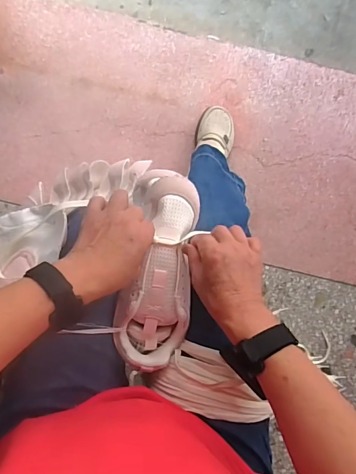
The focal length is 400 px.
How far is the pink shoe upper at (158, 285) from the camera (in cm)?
49.1
